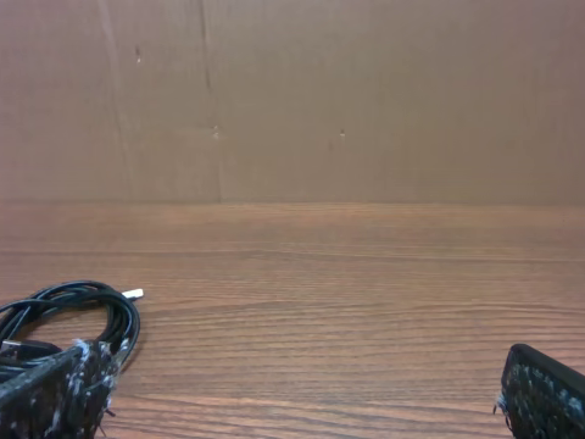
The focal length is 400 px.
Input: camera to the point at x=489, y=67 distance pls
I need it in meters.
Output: 0.530
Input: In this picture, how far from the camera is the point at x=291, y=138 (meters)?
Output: 0.601
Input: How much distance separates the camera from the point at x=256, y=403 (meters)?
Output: 0.303
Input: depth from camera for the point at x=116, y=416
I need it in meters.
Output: 0.299
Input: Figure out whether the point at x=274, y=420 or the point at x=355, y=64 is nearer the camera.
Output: point at x=274, y=420
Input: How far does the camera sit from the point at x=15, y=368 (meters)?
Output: 0.312
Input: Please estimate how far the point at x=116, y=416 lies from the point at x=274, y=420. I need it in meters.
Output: 0.118
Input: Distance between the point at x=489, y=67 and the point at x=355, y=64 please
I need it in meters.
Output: 0.186
